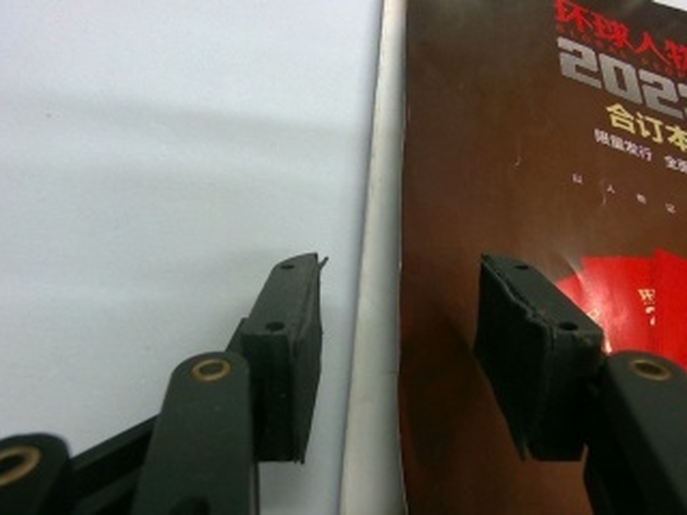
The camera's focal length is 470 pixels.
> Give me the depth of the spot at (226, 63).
Roughly 0.146 metres.
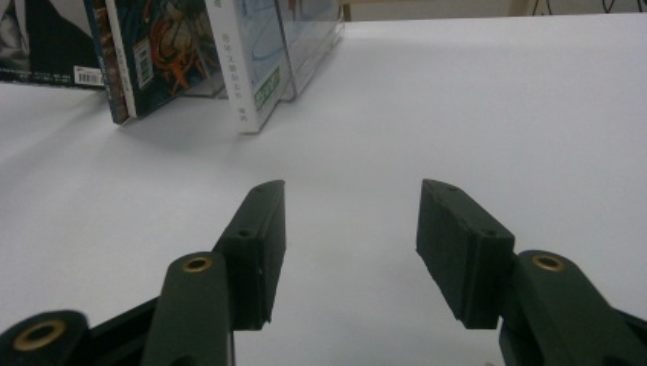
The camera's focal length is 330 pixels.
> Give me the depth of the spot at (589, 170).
Roughly 0.184 metres.
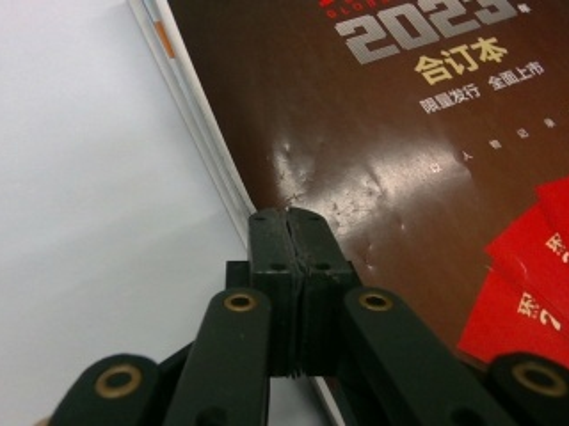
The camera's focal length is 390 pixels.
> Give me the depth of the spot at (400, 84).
Roughly 0.163 metres.
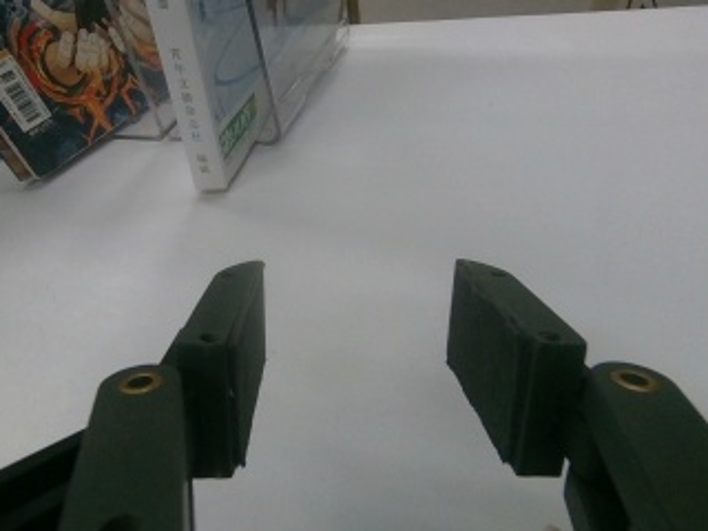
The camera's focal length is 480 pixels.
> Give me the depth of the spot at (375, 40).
Roughly 0.365 metres.
